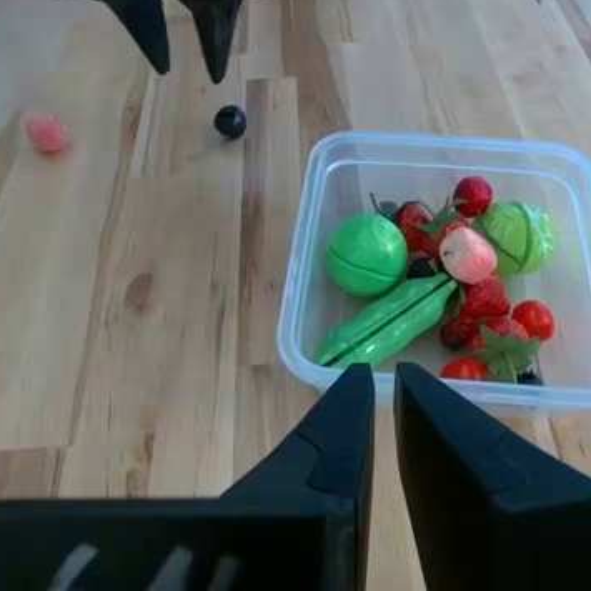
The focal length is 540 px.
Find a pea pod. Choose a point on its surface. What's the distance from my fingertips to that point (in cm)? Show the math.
Where the fingertips would meet: pixel (380, 386), depth: about 10.9 cm
Pea pod: pixel (405, 310), depth: about 33.8 cm
Forward = object depth - fingertip depth = 33.8 - 10.9 = 22.9 cm
Right of the fingertips: about 3.8 cm
Down from the fingertips: about -0.9 cm
Straight-line distance = sqrt(forward^2 + right^2 + down^2) = sqrt(22.9^2 + 3.8^2 + (-0.9)^2) = 23.2 cm
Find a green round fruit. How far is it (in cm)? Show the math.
Position in the image: (368, 248)
Edge pixels: (327, 255), (407, 255)
Size in the image = 407 - 327 = 80 px
Actual size: about 5.4 cm
Depth = focal length * actual size / size in the image = 540 * 5.4 / 80 = 36.5 cm
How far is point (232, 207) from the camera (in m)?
0.44
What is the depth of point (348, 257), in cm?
36.3
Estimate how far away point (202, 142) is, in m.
0.48
